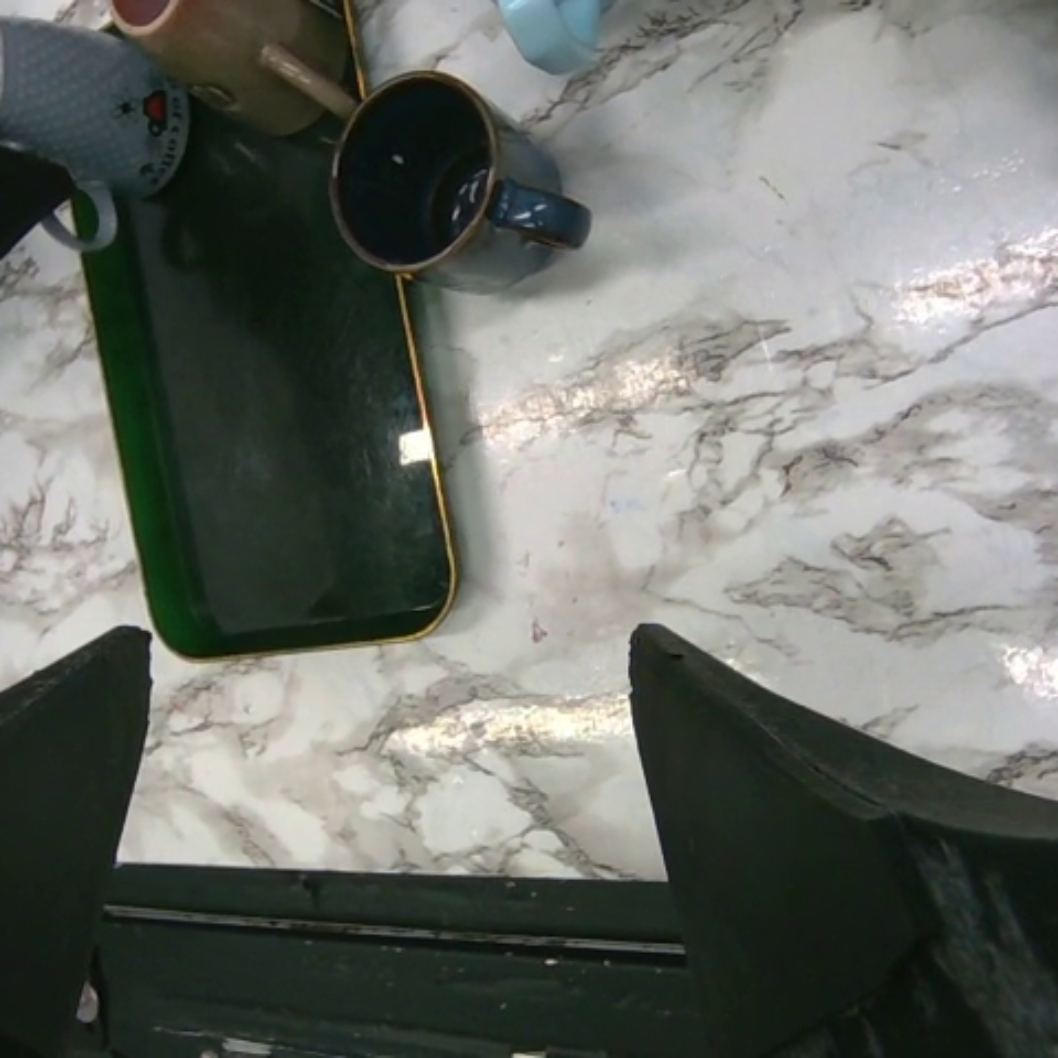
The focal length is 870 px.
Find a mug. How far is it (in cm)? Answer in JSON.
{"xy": [444, 192], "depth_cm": 34.3}
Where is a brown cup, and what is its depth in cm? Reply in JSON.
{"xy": [267, 60], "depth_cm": 33.9}
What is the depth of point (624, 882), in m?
0.364
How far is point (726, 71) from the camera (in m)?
0.309
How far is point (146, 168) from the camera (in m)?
0.413
